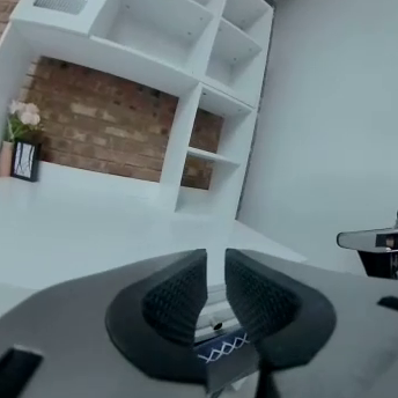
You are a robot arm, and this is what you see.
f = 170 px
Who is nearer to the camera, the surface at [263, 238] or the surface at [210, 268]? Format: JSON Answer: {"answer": "surface at [210, 268]"}
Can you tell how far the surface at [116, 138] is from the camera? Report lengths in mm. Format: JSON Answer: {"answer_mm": 739}
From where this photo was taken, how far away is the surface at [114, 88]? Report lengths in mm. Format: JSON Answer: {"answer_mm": 659}
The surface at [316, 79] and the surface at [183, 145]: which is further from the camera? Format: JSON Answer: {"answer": "surface at [316, 79]"}
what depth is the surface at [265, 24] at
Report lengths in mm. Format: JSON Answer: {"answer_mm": 587}
